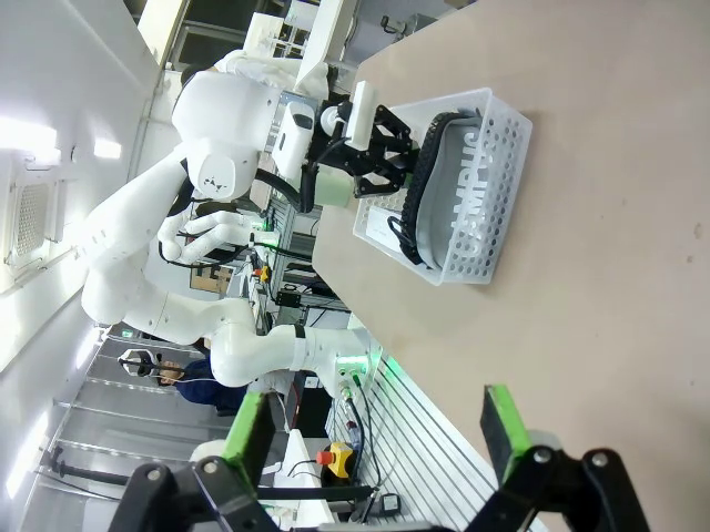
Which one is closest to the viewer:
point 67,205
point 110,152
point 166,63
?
point 67,205

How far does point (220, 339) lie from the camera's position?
87.6 cm

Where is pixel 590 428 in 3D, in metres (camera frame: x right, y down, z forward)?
(0.199, 0.131, 0.282)

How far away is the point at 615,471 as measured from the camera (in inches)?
3.64

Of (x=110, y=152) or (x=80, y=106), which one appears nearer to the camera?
(x=80, y=106)

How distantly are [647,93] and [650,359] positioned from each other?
22.5cm

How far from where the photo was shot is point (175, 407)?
3610 millimetres

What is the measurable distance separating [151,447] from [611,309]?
3848mm

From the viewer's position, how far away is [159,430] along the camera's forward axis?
10.836ft

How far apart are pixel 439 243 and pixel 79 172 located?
3.524 meters

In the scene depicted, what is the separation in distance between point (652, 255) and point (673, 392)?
0.353 ft

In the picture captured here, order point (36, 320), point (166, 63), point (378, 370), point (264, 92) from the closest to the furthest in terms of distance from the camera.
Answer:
point (264, 92) → point (378, 370) → point (36, 320) → point (166, 63)

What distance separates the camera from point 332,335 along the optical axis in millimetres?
1001

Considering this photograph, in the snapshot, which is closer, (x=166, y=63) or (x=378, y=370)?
(x=378, y=370)

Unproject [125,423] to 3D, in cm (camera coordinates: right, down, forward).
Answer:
(-218.1, 142.9, 319.2)

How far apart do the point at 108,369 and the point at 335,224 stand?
12.798ft

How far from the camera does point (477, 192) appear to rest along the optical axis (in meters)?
0.393

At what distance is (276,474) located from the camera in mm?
1149

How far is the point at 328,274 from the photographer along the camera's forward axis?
3.208 ft

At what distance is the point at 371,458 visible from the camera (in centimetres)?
90.8

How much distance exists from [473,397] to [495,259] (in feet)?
0.522

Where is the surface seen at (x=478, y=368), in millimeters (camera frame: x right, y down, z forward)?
(140, 108, 435)

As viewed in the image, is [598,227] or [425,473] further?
[425,473]
